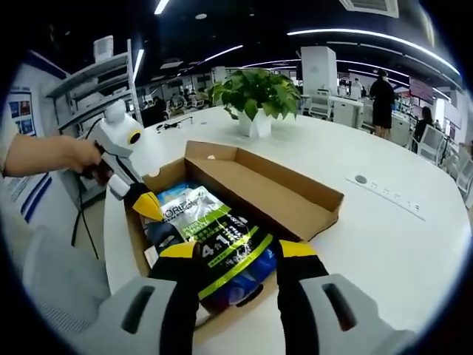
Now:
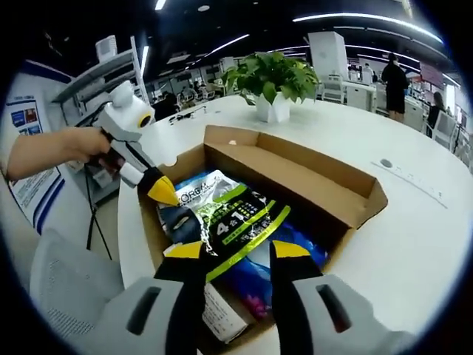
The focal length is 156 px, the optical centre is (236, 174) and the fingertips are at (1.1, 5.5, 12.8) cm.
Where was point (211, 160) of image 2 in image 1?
[191, 173]
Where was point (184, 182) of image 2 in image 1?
[165, 192]
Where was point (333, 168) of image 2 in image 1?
[303, 185]
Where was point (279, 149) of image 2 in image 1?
[255, 164]
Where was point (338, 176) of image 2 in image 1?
[307, 192]
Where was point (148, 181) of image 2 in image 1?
[134, 194]
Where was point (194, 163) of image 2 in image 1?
[176, 175]
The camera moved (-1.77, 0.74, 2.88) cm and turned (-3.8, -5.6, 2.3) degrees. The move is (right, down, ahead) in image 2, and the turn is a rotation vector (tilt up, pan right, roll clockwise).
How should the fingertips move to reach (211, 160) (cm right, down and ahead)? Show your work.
Match in image 1: (191, 173)
Lens distortion: small
With the camera's turn undone = (191, 173) rotated by (3.8, 5.6, -2.3) degrees = (207, 164)
Parallax in x = 207 - 211 = -4 px, too small to triangulate
Depth ≈ 30.5 cm
Right of the camera = (x - centre x) × depth / focal length = (211 - 236) × 30.5 / 156 = -4.9 cm
Down from the camera = (y - centre y) × depth / focal length = (160 - 174) × 30.5 / 156 = -2.7 cm
From the fingertips = (right, down, depth) - fingertips = (-4.9, -2.7, 30.5) - (1.1, 5.5, 12.8) = (-6.0, -8.2, 17.7) cm
Between the fingers? no
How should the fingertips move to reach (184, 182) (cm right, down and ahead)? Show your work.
Match in image 1: (165, 192)
Lens distortion: small
With the camera's turn undone = (165, 192) rotated by (3.8, 5.6, -2.3) degrees = (184, 184)
Parallax in y = 184 - 182 = 2 px, too small to triangulate
Depth ≈ 30.1 cm
Right of the camera ≈ -10.5 cm
Down from the camera ≈ 1.5 cm
From the fingertips = (right, down, depth) - fingertips = (-10.5, 1.5, 30.1) - (1.1, 5.5, 12.8) = (-11.6, -4.0, 17.3) cm
Between the fingers? no
